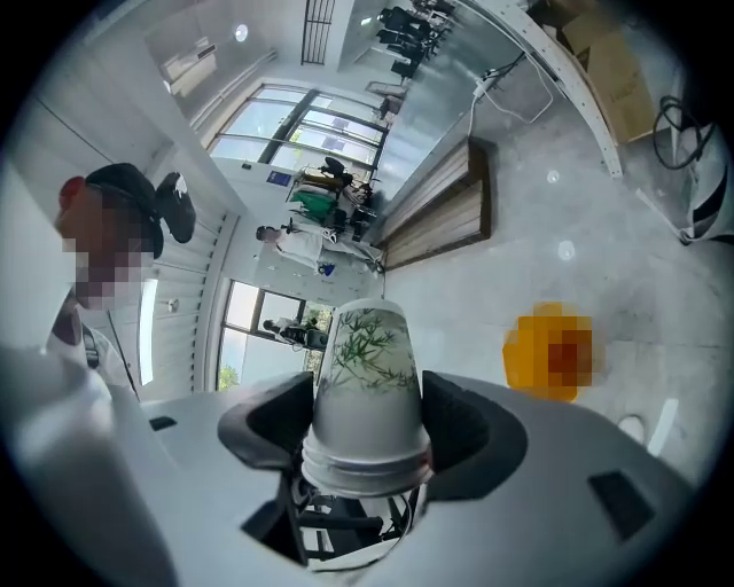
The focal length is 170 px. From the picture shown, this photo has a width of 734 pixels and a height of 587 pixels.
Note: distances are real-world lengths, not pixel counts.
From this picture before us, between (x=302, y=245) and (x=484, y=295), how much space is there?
1895 millimetres

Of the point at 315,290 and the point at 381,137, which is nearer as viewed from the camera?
the point at 315,290

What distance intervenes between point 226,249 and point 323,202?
203.3 centimetres

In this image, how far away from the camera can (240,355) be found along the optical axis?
9.946 ft

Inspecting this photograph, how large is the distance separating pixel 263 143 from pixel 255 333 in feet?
14.583

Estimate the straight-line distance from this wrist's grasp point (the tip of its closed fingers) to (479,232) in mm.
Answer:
1001

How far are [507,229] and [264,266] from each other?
9.767 ft

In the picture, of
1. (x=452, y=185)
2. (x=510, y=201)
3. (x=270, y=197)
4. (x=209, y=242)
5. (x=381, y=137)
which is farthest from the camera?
(x=381, y=137)

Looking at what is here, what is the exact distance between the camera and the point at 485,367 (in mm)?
679

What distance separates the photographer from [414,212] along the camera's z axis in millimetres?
1404

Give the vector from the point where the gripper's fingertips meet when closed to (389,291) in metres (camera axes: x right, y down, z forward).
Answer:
(0.278, -0.042, 1.963)

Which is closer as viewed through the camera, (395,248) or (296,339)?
(395,248)

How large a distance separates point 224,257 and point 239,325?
1381mm

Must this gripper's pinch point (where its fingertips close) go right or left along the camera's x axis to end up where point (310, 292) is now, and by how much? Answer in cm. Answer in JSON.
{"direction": "left", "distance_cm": 91.0}

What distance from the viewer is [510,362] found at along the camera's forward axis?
1.179 feet

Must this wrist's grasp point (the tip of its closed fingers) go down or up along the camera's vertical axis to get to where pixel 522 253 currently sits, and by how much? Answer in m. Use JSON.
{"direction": "up", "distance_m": 0.222}

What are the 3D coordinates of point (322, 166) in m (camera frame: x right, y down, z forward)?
(-0.876, -2.477, 2.976)

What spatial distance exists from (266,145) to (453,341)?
208.05 inches

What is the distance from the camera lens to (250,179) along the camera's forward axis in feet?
9.250

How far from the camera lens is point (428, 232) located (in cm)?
131.1

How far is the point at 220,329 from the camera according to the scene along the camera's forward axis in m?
2.898

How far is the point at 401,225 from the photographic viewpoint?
65.78 inches

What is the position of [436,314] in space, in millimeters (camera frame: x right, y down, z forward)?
(483, 166, 1151)

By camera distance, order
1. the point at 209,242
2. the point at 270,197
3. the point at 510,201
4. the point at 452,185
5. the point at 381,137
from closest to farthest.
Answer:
the point at 510,201
the point at 452,185
the point at 209,242
the point at 270,197
the point at 381,137

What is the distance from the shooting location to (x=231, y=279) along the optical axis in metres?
2.779

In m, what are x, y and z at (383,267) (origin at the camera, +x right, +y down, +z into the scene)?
(0.209, -0.287, 2.130)

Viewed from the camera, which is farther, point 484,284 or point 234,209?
point 234,209
